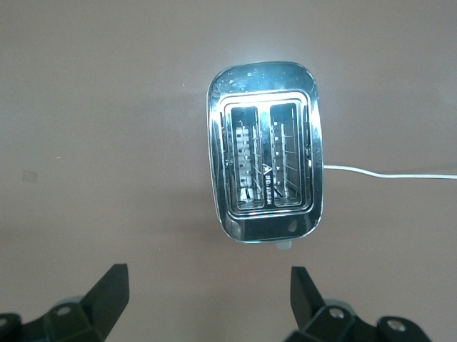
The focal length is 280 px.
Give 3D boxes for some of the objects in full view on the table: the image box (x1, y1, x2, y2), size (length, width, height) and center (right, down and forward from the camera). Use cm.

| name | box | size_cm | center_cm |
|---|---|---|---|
| silver metal toaster | [207, 62, 323, 243] | [24.2, 15.1, 18.5] | [5.2, -3.1, 46.6] |

